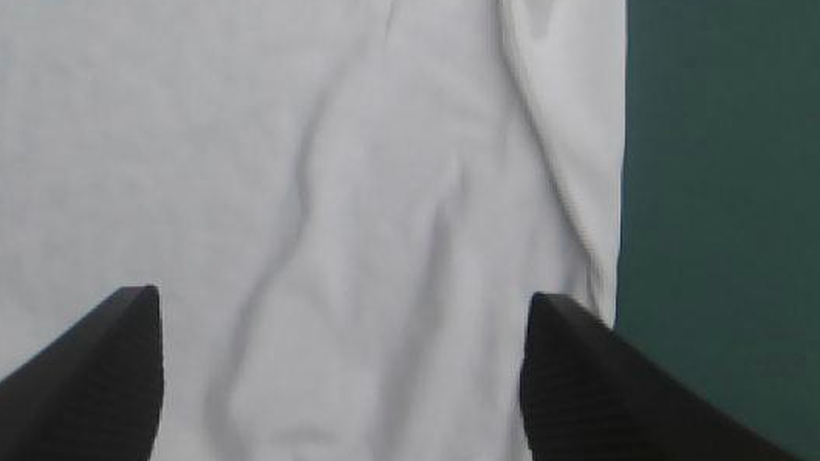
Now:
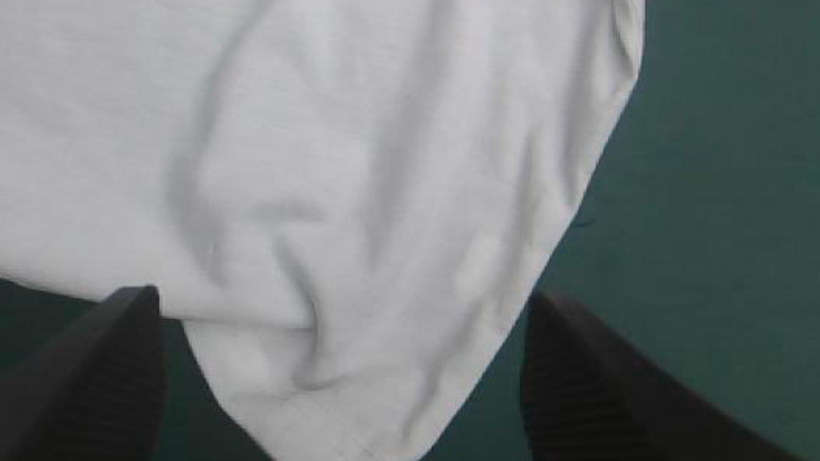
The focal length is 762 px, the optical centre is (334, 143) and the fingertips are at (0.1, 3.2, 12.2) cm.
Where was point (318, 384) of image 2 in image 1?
out of view
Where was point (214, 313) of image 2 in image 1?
out of view
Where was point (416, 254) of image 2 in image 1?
out of view
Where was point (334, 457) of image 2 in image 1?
out of view
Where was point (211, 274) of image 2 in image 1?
out of view
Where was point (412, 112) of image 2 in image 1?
[414, 351]
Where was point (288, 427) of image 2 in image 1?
out of view
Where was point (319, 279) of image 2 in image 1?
out of view
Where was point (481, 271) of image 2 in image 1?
out of view
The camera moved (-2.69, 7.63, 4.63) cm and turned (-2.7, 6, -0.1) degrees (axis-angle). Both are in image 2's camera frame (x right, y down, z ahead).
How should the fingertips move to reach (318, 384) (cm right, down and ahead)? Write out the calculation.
Match in image 1: out of view, so can't triangulate
Depth ≈ 25.2 cm
Right of the camera = (x - centre x) × depth / focal length = (318 - 334) × 25.2 / 762 = -0.5 cm
Down from the camera = (y - centre y) × depth / focal length = (384 - 143) × 25.2 / 762 = 8.0 cm
Offset = (right, down, depth) - fingertips = (-0.5, 8.0, 25.2) - (0.1, 3.2, 12.2) = (-0.6, 4.8, 13.0) cm
Would the fingertips close on that exact spot? no
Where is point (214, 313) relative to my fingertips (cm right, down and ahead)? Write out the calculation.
Match in image 1: out of view, so can't triangulate
Depth ≈ 25.2 cm
Right of the camera = (x - centre x) × depth / focal length = (214 - 334) × 25.2 / 762 = -4.0 cm
Down from the camera = (y - centre y) × depth / focal length = (313 - 143) × 25.2 / 762 = 5.6 cm
Offset = (right, down, depth) - fingertips = (-4.0, 5.6, 25.2) - (0.1, 3.2, 12.2) = (-4.1, 2.4, 13.0) cm
Would the fingertips close on that exact spot? no
